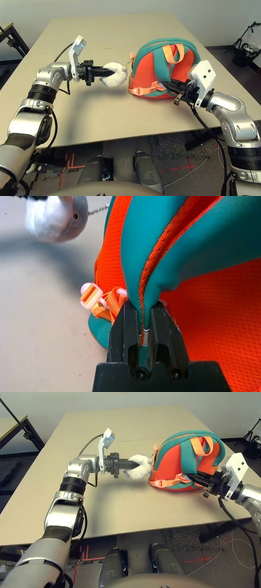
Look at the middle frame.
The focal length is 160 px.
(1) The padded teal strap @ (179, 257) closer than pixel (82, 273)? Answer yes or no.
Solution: Yes.
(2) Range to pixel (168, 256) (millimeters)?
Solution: 85 millimeters, roughly.
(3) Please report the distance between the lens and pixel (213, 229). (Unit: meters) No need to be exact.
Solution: 0.08 meters from the camera.
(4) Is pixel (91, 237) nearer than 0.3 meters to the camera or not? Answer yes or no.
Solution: No.
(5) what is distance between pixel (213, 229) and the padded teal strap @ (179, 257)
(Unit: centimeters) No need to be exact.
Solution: Best guess: 2 centimeters.
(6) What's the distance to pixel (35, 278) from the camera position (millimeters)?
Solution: Close to 299 millimeters.
